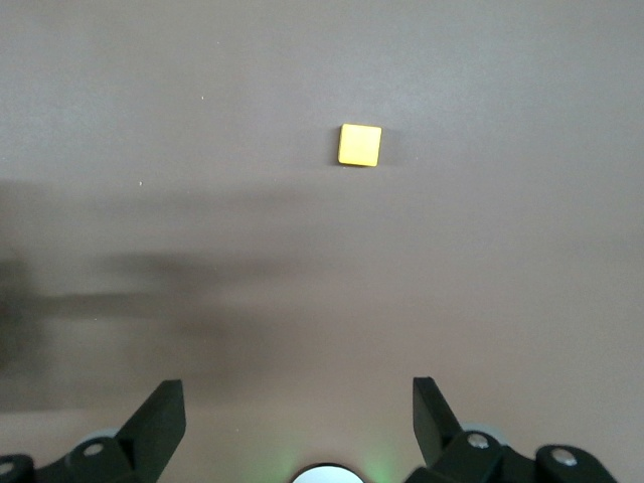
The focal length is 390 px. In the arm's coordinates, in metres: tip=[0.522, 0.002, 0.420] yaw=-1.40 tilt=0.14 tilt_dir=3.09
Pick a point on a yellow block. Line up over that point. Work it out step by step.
Yellow block: at (361, 146)
Going straight down, the gripper lands at: (322, 212)
Error right in the image ≈ 0.054 m
Error up in the image ≈ 0.094 m
Image right, in the arm's axes = (cos(yaw), sin(yaw)) = (cos(-1.40), sin(-1.40)) = (0.170, -0.985)
Image up, in the arm's axes = (-sin(yaw), cos(yaw)) = (0.985, 0.170)
Move = error right * image right + error up * image up = 0.054 * (0.170, -0.985) + 0.094 * (0.985, 0.170) = (0.102, -0.037) m
Target = tip + move = (0.522, 0.002) + (0.102, -0.037) = (0.624, -0.035) m
Length of the move = sqrt(0.102^2 + (-0.037)^2) = 0.109 m
Lined up to begin with (within 0.02 m)? 0.109 >= 0.02, so no
